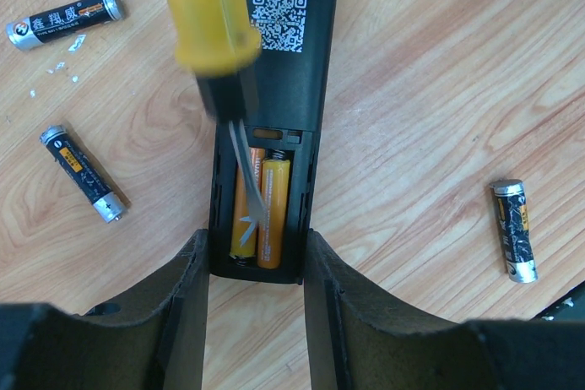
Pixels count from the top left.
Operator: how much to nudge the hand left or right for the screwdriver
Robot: Left 0.6 cm.
